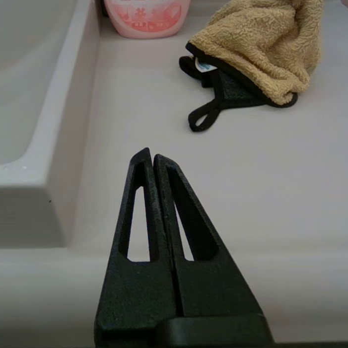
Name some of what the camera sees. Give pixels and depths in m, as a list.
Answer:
- towel (259, 45): 0.308 m

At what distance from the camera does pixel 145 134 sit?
28.6 centimetres

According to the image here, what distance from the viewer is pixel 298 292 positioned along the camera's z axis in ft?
0.627

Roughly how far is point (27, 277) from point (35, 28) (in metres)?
0.311

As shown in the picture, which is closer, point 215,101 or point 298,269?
point 298,269

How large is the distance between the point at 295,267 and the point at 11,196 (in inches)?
6.62

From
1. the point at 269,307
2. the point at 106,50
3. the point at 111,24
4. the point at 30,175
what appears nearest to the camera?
the point at 30,175

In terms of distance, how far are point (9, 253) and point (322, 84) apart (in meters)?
0.342

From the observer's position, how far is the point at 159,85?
344 mm

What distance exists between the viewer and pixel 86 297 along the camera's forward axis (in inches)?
6.87

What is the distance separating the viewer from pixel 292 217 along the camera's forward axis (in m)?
0.235

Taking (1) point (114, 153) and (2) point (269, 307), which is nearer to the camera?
(2) point (269, 307)

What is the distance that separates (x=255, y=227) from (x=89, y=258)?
11.3 centimetres

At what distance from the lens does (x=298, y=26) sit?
30.8 cm

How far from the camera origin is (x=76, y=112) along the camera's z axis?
25.3cm

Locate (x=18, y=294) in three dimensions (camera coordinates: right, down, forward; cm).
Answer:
(-8.9, 6.9, 17.2)

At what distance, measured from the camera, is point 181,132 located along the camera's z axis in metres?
0.291

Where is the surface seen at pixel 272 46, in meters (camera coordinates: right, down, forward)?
(0.091, -0.120, 0.315)
